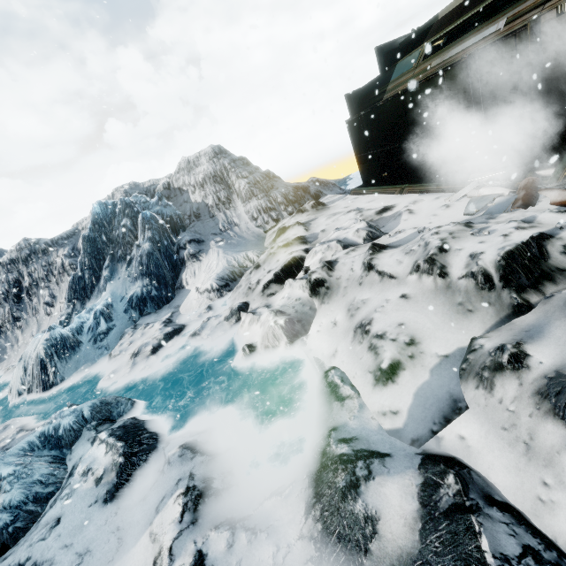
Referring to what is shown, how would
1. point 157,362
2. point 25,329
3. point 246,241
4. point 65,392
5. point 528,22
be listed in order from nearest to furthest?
point 528,22 → point 157,362 → point 65,392 → point 246,241 → point 25,329

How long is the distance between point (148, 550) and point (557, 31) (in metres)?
10.3

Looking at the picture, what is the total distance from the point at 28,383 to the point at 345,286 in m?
10.9

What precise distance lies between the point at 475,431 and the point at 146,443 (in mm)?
4884

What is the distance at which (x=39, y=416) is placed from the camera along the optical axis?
8.08 metres

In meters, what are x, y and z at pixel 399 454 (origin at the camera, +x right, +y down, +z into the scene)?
(1.30, 1.91, 3.17)

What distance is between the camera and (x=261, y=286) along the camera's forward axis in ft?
27.8

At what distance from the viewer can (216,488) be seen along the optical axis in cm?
377

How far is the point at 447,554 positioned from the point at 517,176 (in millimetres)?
7062

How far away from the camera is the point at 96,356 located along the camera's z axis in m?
9.65

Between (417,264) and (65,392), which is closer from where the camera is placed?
(417,264)

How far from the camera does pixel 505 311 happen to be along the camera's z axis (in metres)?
3.70

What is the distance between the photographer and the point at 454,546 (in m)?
2.16

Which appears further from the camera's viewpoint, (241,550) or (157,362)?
(157,362)

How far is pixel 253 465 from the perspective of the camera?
4.02 meters

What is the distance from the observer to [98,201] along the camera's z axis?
15.2m

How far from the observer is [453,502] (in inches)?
97.2

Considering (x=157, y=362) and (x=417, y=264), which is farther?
(x=157, y=362)

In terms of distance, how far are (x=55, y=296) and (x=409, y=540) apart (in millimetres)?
19045

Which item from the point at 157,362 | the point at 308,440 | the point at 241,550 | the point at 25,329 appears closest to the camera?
the point at 241,550

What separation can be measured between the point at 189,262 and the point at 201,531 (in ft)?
35.1

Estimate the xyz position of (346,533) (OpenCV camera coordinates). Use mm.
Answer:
(604, 2395, 2703)

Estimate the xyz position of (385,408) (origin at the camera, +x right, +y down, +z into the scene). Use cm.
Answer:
(133, 162, 367)
